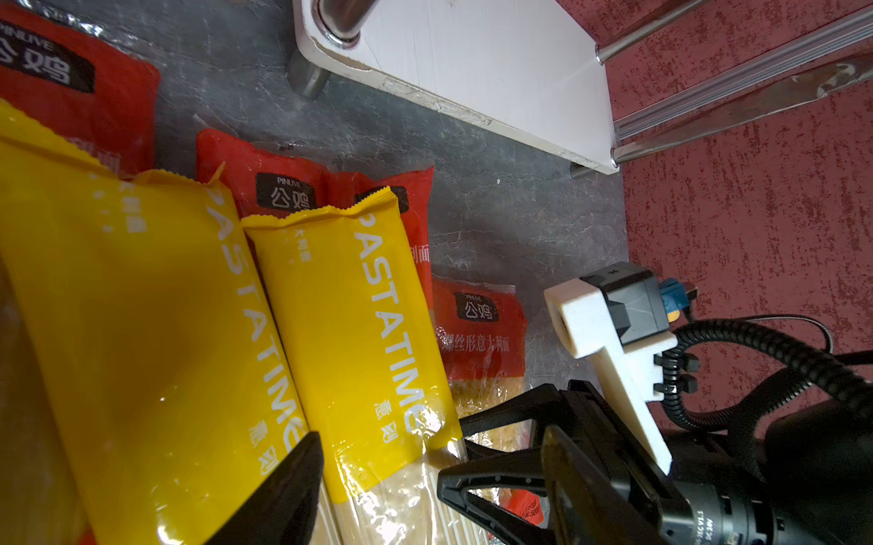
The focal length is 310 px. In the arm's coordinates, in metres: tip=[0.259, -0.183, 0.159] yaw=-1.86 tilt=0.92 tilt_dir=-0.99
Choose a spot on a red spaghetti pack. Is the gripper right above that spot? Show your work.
Red spaghetti pack: pixel (86, 89)
Where the gripper would land: (318, 400)
Gap right in the picture ≈ -0.106 m
Gap up in the picture ≈ 0.134 m
Picture right, in the arm's axes = (cos(yaw), sin(yaw)) = (cos(-1.86), sin(-1.86)) = (-0.285, -0.958)
Picture up, in the arm's axes = (-sin(yaw), cos(yaw)) = (0.958, -0.285)
Move = gap right × picture right + gap up × picture up = -0.106 × (-0.285, -0.958) + 0.134 × (0.958, -0.285) = (0.159, 0.063) m
New position = tip + move = (0.259, -0.183) + (0.159, 0.063) = (0.418, -0.120) m
Distance to move = √(0.159² + 0.063²) = 0.171 m
Lined up (within 0.02 m)? 0.171 ≥ 0.02, so no
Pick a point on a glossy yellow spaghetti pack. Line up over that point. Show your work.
Glossy yellow spaghetti pack: pixel (338, 265)
Where the gripper would land: (318, 400)
Gap right in the picture ≈ 0.006 m
Gap up in the picture ≈ 0.068 m
Picture right, in the arm's axes = (cos(yaw), sin(yaw)) = (cos(-1.86), sin(-1.86)) = (-0.285, -0.958)
Picture up, in the arm's axes = (-sin(yaw), cos(yaw)) = (0.958, -0.285)
Move = gap right × picture right + gap up × picture up = 0.006 × (-0.285, -0.958) + 0.068 × (0.958, -0.285) = (0.063, -0.025) m
New position = tip + move = (0.259, -0.183) + (0.063, -0.025) = (0.322, -0.208) m
Distance to move = √(0.063² + (-0.025)²) = 0.068 m
Lined up before the move (within 0.02 m)? 0.068 ≥ 0.02, so no
